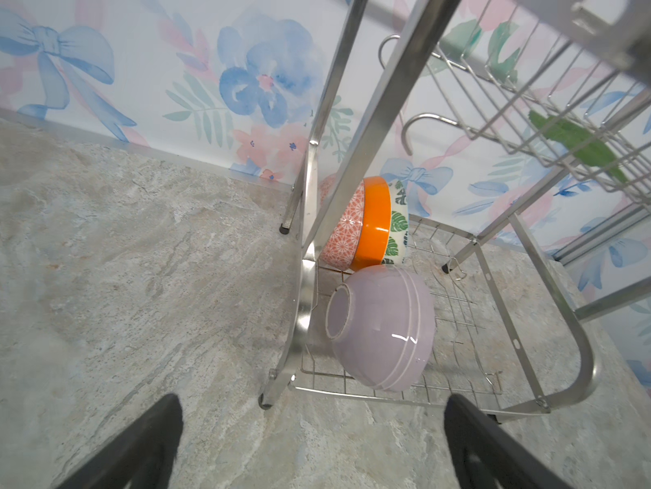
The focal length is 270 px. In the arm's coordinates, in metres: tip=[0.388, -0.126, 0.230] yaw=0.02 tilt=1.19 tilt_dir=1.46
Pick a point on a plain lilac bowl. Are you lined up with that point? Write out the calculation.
Plain lilac bowl: at (384, 331)
Going straight down, the gripper lands at: (237, 466)
Error right in the picture: about 0.089 m
Error up in the picture: about 0.076 m
Picture right, in the arm's axes = (cos(yaw), sin(yaw)) = (cos(0.02), sin(0.02)) = (1.000, 0.020)
Picture up, in the arm's axes = (-sin(yaw), cos(yaw)) = (-0.020, 1.000)
Move = error right * picture right + error up * picture up = 0.089 * (1.000, 0.020) + 0.076 * (-0.020, 1.000) = (0.087, 0.078) m
Goal = tip + move = (0.388, -0.126) + (0.087, 0.078) = (0.475, -0.048) m
Length of the move = sqrt(0.087^2 + 0.078^2) = 0.117 m
Lined up (within 0.02 m)? 0.117 >= 0.02, so no
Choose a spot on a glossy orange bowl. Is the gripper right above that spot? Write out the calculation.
Glossy orange bowl: at (376, 225)
Going straight down, the gripper lands at: (237, 466)
Error right in the picture: about 0.096 m
Error up in the picture: about 0.186 m
Picture right, in the arm's axes = (cos(yaw), sin(yaw)) = (cos(0.02), sin(0.02)) = (1.000, 0.020)
Picture up, in the arm's axes = (-sin(yaw), cos(yaw)) = (-0.020, 1.000)
Move = error right * picture right + error up * picture up = 0.096 * (1.000, 0.020) + 0.186 * (-0.020, 1.000) = (0.092, 0.188) m
Goal = tip + move = (0.388, -0.126) + (0.092, 0.188) = (0.480, 0.062) m
Length of the move = sqrt(0.092^2 + 0.188^2) = 0.209 m
Lined up (within 0.02 m)? 0.209 >= 0.02, so no
